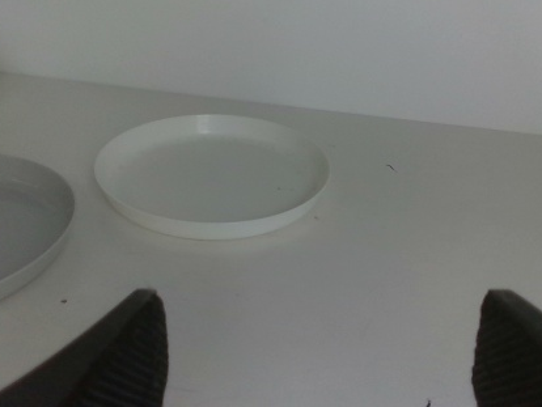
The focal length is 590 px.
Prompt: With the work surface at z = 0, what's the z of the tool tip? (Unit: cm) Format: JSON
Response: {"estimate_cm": 16.6}

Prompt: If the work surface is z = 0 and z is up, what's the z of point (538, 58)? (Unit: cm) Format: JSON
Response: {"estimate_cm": 8.3}

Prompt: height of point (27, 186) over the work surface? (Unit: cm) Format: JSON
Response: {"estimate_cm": 0.0}

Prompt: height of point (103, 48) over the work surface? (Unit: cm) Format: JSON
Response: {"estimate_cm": 3.9}

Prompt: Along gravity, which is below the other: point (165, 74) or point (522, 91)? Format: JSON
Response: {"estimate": "point (165, 74)"}

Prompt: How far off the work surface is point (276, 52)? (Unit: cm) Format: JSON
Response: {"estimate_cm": 5.9}

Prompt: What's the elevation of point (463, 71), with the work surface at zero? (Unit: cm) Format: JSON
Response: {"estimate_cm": 6.0}

